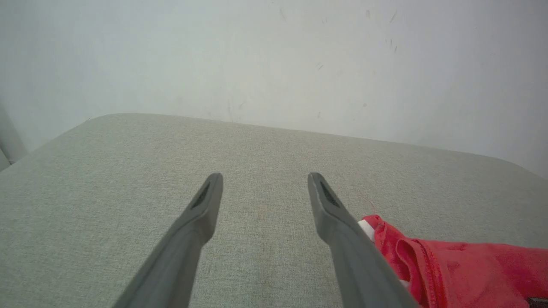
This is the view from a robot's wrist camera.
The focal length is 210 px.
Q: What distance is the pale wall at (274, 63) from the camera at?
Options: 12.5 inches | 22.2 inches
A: 22.2 inches
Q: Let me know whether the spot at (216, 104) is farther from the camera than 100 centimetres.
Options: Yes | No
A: No
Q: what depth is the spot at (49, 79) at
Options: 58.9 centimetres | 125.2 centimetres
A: 58.9 centimetres
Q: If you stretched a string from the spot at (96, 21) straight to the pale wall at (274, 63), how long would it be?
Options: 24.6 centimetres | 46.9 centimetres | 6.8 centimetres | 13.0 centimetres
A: 46.9 centimetres
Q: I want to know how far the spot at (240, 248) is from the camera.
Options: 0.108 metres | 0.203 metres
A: 0.203 metres
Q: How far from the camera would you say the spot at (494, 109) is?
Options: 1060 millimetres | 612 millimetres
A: 612 millimetres
